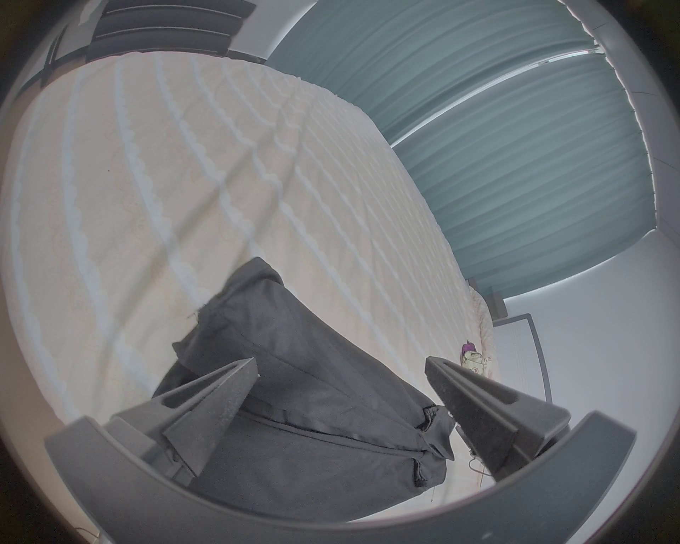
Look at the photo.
In the depth comparison of the spot at pixel (312, 139) and the spot at pixel (325, 424), the closer one is the spot at pixel (325, 424).
The distance between the lens and the spot at pixel (316, 384) is 0.176 meters.
The vector from the spot at pixel (316, 384) to the spot at pixel (353, 208) has a length of 0.323 meters.
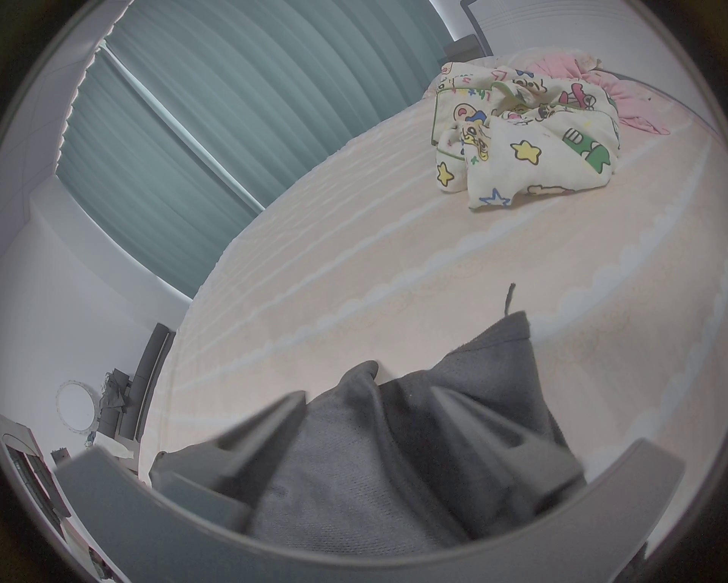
In the depth comparison of the spot at pixel (287, 285) and the spot at pixel (278, 360), the closer one is the spot at pixel (278, 360).
The distance between the lens and the spot at pixel (470, 184) is 0.130 meters.
The vector from the spot at pixel (377, 248) to the spot at pixel (417, 137) has a length of 0.338 meters.
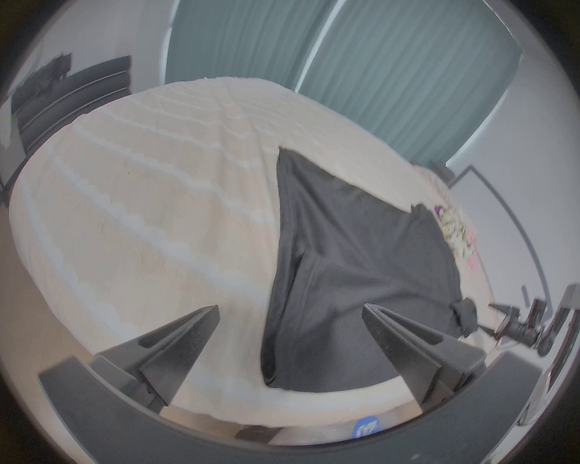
In the depth comparison of the spot at pixel (311, 255) and the spot at pixel (224, 361), the closer one is the spot at pixel (224, 361).
The distance between the lens and the spot at pixel (282, 377) is 0.082 meters.
The vector from the spot at pixel (265, 291) to the spot at pixel (302, 197) has a length of 0.127 meters.
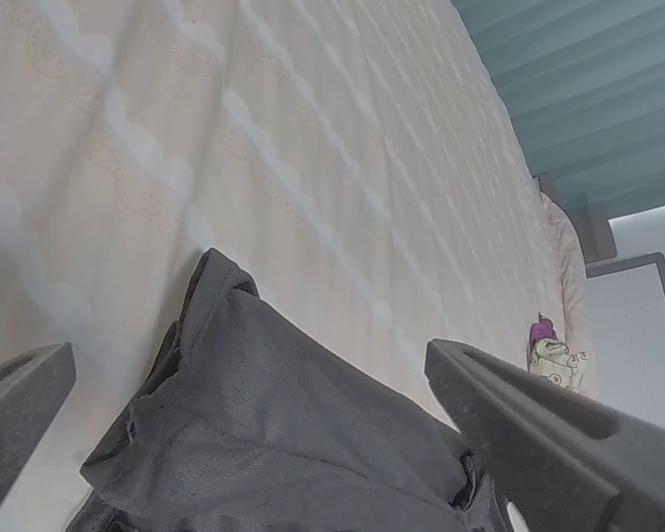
In the depth comparison of the spot at pixel (488, 326) and the spot at pixel (320, 98), the closer one is the spot at pixel (320, 98).
The distance between the lens and the spot at pixel (421, 295) is 0.392 meters.
The vector from the spot at pixel (564, 19) to the spot at pixel (488, 326) has a length of 1.346 meters.
